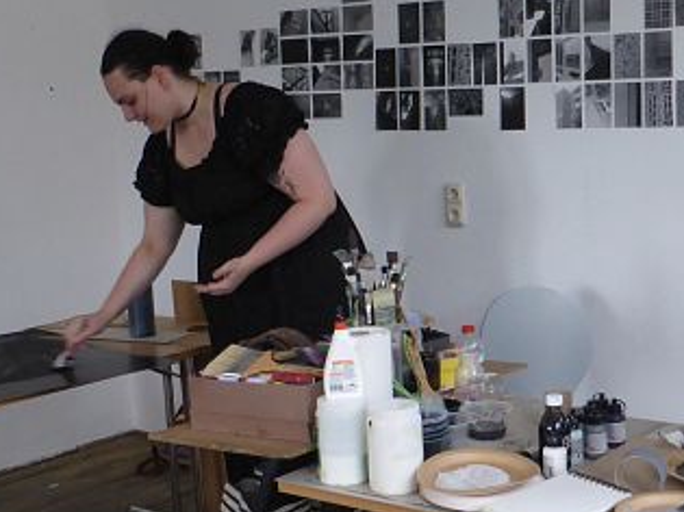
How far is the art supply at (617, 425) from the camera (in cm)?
235.5
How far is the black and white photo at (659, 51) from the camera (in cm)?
373.1
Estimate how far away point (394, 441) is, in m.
2.256
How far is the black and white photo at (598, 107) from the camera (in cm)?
390.1
